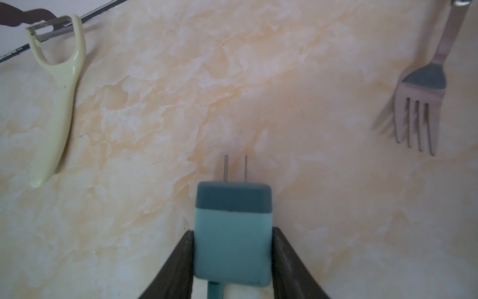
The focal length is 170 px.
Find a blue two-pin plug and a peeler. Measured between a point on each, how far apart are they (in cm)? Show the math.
Blue two-pin plug: at (232, 207), depth ≈ 8.6 cm
Peeler: at (57, 104), depth ≈ 15.5 cm
Difference in the image plane ≈ 17.5 cm
Depth difference = 15.5 - 8.6 = 6.9 cm
Distance = √(difference in the image plane² + depth difference²) = √(17.5² + 6.9²) = 18.8 cm
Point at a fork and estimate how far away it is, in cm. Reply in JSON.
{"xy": [418, 104], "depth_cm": 10.2}
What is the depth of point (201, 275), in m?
0.084
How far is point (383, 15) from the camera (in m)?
0.120
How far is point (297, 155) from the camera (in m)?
0.111
